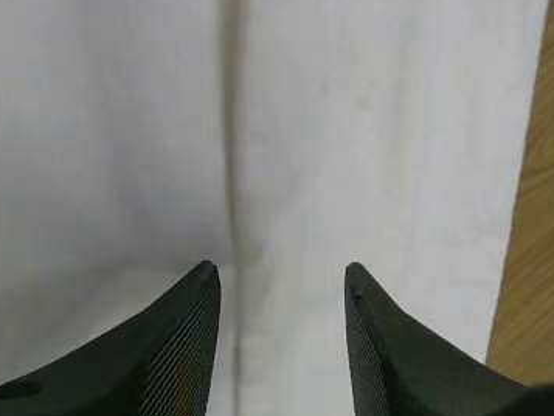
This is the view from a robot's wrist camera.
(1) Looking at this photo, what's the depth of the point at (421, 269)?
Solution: 0.224 m.
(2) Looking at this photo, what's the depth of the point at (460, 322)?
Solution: 0.249 m.
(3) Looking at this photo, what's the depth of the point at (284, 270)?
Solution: 0.191 m.
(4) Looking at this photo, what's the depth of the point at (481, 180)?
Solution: 0.221 m.
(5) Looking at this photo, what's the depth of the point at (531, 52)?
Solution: 0.208 m.
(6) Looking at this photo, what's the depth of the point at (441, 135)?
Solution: 0.201 m.
